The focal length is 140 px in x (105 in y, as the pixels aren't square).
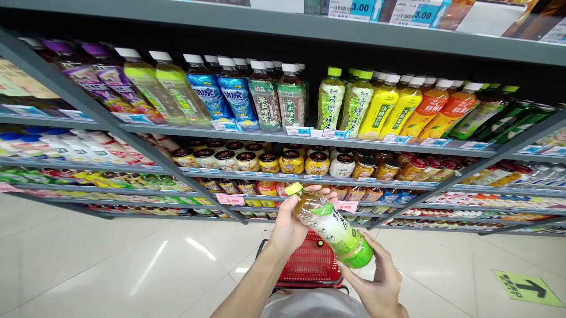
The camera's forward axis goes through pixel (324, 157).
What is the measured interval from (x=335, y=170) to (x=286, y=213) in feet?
1.32

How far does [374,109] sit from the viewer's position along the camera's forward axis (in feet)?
1.20

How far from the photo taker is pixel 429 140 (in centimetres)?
43.5

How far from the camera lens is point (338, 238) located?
0.24 meters

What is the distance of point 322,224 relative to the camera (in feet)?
0.75

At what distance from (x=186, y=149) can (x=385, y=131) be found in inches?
30.46

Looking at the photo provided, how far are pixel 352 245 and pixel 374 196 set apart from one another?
0.60 meters

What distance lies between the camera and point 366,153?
2.102 ft

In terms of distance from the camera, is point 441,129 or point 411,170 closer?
point 441,129

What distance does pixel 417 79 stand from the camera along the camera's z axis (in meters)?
0.33

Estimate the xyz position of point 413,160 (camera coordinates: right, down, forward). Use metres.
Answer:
(0.365, 0.016, 0.574)

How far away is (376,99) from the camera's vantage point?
1.124ft

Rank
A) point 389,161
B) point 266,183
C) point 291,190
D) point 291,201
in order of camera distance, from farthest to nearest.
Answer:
point 266,183 > point 389,161 > point 291,190 > point 291,201

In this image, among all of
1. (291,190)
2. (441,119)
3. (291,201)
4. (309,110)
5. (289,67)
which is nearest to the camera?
(291,201)

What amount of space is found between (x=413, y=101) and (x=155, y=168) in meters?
1.00

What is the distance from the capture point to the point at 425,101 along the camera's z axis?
355mm

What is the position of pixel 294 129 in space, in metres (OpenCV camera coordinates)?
(-0.087, -0.107, 0.410)

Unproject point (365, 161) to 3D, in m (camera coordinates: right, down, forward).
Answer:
(0.164, 0.018, 0.565)

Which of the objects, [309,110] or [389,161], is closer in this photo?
[309,110]

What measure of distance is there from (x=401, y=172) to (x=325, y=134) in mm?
444

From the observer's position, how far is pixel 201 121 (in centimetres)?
40.7

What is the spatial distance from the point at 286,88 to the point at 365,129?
246 mm

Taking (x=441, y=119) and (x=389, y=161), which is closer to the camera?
(x=441, y=119)
